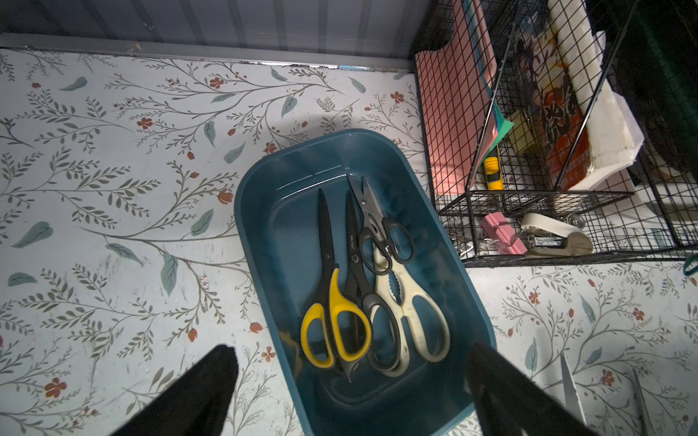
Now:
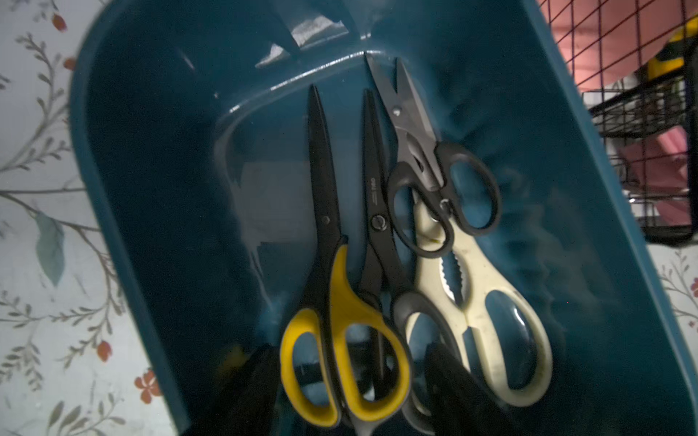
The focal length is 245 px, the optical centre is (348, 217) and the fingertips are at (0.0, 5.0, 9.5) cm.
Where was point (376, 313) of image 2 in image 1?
[354, 304]
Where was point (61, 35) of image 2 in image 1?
[191, 161]
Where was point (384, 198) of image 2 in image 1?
[357, 245]
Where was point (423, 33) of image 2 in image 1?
[374, 168]
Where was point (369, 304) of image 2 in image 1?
[350, 300]
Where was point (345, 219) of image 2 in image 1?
[337, 256]
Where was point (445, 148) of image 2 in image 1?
[387, 220]
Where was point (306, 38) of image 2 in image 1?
[320, 169]
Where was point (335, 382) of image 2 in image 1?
[332, 343]
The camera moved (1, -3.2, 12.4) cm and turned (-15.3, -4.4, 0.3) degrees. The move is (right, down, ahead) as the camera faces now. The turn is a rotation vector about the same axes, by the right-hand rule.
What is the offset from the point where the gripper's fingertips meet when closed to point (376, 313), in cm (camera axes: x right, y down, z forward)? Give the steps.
In image 1: (354, 304)
Lens distortion: small
Without the rotation = (354, 304) rotated by (15.3, 4.4, -0.3) degrees = (372, 235)
Parallax in y = 235 − 313 = -78 px
Pixels from centre = 235 − 217 = 18 px
Depth = (focal length × move down − pixels from centre × move ahead) ÷ parallax = (245 × (-3.2) − 18 × 12.4) ÷ (-78) = (-784 − 223.2) ÷ (-78) = -1007.2 ÷ (-78) = 12.9 cm
Right of the camera ≈ 1.5 cm
Down from the camera ≈ 4.8 cm
Offset = (right, down, depth) − fingertips = (1.5, 4.8, 12.9) − (0.0, 5.0, 9.5) = (1.5, -0.2, 3.4) cm
Would the fingertips close on that exact spot? no
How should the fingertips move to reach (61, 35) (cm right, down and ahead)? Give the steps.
In image 1: (191, 161)
Lens distortion: small
Without the rotation = (191, 161) rotated by (15.3, 4.4, -0.3) degrees = (202, 91)
Parallax in x = 202 − 61 = 141 px
Pixels from centre = 202 − 348 = -146 px
Depth = (focal length × move right − pixels from centre × move ahead) ÷ parallax = (245 × 1 − (-146) × 12.4) ÷ 141 = (245 − (-1810.4)) ÷ 141 = 2055.4 ÷ 141 = 14.6 cm
Right of the camera ≈ -17.2 cm
Down from the camera ≈ -10.2 cm
Offset = (right, down, depth) − fingertips = (-17.2, -10.2, 14.6) − (0.0, 5.0, 9.5) = (-17.2, -15.2, 5.1) cm
Would the fingertips close on that exact spot? no
